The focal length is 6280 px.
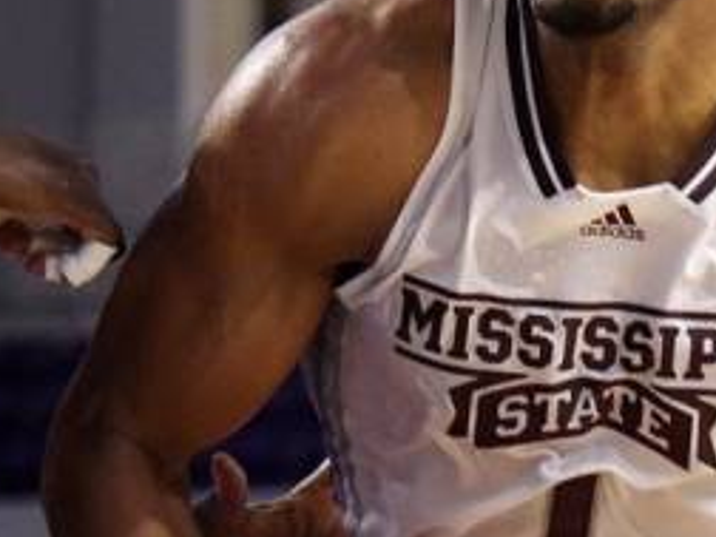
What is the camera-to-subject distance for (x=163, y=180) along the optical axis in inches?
1186

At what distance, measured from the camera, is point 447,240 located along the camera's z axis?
6300 mm

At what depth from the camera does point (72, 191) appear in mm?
6080

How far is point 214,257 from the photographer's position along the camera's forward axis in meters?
6.36

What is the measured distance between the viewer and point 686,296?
6.24 metres

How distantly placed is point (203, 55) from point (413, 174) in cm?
2444

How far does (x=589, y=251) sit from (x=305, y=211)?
0.29m

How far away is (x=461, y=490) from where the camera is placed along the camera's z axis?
21.2 ft

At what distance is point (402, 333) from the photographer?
639 centimetres

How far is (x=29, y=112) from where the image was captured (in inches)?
1209

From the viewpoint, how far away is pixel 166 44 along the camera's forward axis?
100 ft

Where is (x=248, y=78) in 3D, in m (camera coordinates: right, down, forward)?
(-0.11, -0.19, 6.41)

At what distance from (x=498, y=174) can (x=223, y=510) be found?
0.88 meters

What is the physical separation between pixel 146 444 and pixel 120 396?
65mm

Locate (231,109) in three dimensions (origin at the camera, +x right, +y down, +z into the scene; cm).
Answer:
(-13, -16, 637)

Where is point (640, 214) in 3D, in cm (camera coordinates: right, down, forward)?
(28, -5, 630)

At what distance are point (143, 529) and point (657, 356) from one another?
0.57 metres
